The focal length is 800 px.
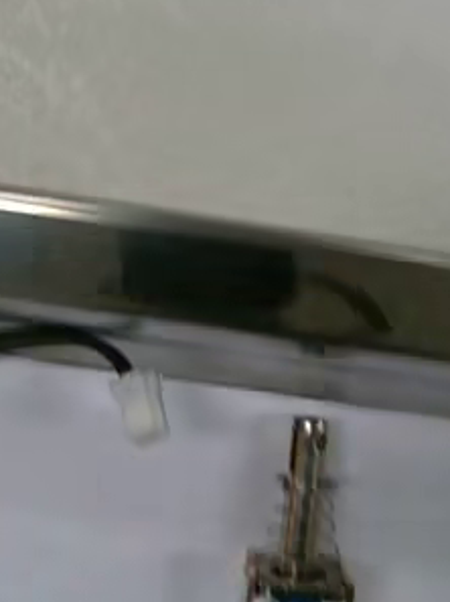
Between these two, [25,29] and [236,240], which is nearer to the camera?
[236,240]

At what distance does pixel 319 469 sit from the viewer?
0.395 feet

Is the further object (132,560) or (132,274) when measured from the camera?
(132,560)

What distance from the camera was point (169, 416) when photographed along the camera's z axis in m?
0.120

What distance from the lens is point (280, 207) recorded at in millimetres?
119

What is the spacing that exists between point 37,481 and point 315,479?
0.139 ft

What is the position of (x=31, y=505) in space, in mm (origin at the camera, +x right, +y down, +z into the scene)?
(-30, 31, 120)

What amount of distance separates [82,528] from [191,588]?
2.0cm

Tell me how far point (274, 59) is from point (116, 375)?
5.1 cm

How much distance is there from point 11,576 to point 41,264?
0.191ft

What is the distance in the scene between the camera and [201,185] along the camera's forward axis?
0.118m

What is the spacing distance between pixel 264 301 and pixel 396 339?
1.6 cm

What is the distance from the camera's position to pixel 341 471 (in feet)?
0.400

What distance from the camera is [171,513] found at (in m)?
0.121

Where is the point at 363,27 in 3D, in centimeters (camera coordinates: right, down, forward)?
(2.0, -3.9, 11.7)

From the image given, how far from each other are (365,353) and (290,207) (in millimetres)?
34

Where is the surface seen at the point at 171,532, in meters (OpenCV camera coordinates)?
(-0.008, 0.036, 0.121)

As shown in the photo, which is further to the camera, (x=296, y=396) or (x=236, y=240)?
(x=296, y=396)

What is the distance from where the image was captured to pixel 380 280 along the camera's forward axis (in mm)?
90

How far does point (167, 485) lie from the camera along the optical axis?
12.1 cm

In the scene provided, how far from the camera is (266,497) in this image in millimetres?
122
